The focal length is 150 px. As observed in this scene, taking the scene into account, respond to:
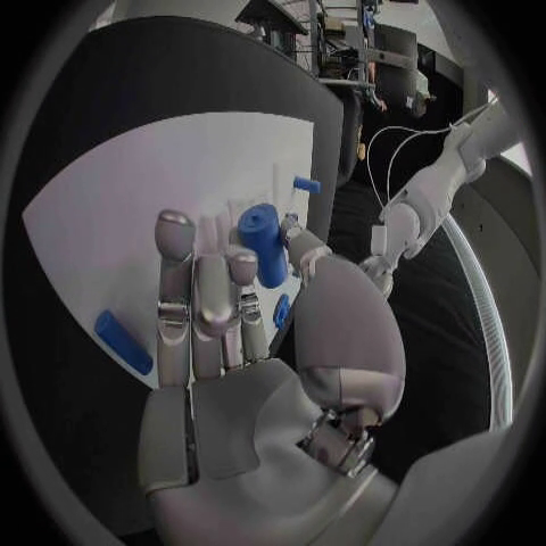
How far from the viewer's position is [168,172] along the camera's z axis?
0.268ft

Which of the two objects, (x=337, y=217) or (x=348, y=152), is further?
(x=337, y=217)

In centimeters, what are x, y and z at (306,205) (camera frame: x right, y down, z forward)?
(8.8, -12.3, 33.0)

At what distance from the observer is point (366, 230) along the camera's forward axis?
1431mm

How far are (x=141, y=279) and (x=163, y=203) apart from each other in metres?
0.04

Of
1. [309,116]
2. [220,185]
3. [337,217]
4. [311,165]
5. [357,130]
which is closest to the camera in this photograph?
[220,185]

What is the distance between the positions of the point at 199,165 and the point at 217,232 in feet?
0.17

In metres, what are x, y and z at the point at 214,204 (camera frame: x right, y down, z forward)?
(-0.047, -0.048, 0.124)

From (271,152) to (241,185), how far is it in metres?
0.06

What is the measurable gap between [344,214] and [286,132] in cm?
178.4

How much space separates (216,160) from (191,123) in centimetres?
3.4

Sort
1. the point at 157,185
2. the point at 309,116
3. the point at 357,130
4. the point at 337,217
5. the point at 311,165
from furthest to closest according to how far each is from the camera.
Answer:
the point at 337,217
the point at 357,130
the point at 311,165
the point at 309,116
the point at 157,185

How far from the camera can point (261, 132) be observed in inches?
5.56

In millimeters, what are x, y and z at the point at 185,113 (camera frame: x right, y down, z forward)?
(-59, -92, 77)

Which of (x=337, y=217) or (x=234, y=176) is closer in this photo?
(x=234, y=176)

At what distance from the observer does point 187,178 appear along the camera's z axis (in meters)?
0.10

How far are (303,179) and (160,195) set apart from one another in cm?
20.2

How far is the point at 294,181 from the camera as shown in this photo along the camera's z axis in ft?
0.76

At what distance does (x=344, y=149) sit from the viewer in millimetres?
1083

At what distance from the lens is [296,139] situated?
20.6 cm

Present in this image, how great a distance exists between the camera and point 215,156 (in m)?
0.11

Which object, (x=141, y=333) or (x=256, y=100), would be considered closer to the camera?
(x=141, y=333)

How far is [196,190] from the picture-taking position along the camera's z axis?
105 mm
